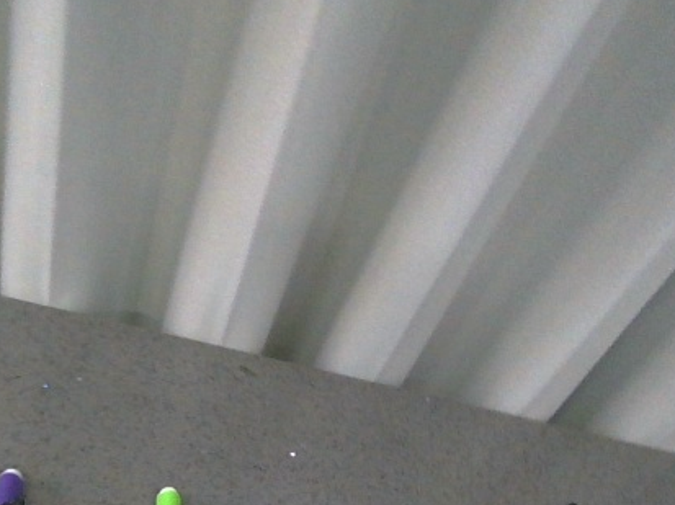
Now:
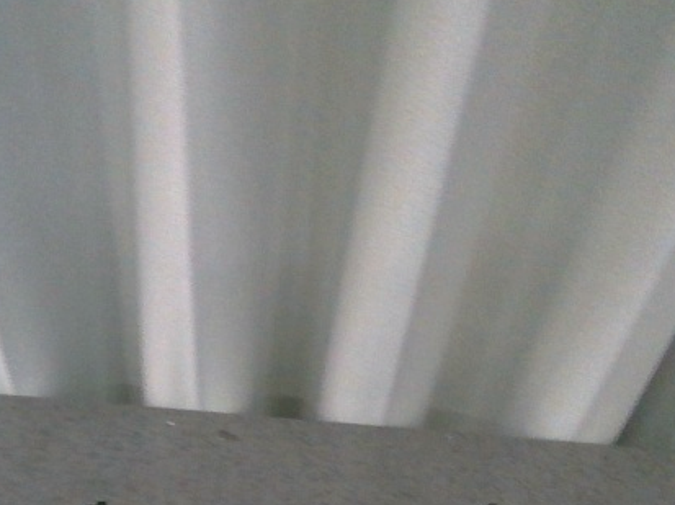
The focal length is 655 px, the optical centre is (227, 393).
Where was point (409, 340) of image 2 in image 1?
[418, 311]
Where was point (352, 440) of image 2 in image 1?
[350, 390]
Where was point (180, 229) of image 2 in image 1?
[257, 180]
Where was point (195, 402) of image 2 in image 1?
[218, 338]
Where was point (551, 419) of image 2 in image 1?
[508, 394]
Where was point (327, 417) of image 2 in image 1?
[328, 367]
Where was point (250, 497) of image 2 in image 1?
[272, 427]
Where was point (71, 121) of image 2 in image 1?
[168, 57]
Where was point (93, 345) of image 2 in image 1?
[126, 270]
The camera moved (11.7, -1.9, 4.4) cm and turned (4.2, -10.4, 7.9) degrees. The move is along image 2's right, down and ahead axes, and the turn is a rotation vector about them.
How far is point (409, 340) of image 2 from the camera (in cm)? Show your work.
Same point in image 1: (418, 311)
Lens distortion: small
Without the rotation = (418, 311) rotated by (-4.2, 10.4, -7.9) degrees = (542, 320)
Shift in x = 542 - 409 = 133 px
Pixels from centre = 542 - 227 = 315 px
Depth = (focal length · move right - pixels from centre · move ahead) / shift = (655 · 11.7 - 315 · 4.4) / 133 = (7663.5 - 1386) / 133 = 6277.5 / 133 = 47.2 cm
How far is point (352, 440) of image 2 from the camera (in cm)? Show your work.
Same point in image 1: (350, 390)
Lens distortion: small
Without the rotation = (350, 390) rotated by (-4.2, 10.4, -7.9) degrees = (481, 413)
Shift in x = 481 - 352 = 129 px
Pixels from centre = 481 - 227 = 254 px
Depth = (focal length · move right - pixels from centre · move ahead) / shift = (655 · 11.7 - 254 · 4.4) / 129 = (7663.5 - 1117.6) / 129 = 6545.9 / 129 = 50.7 cm
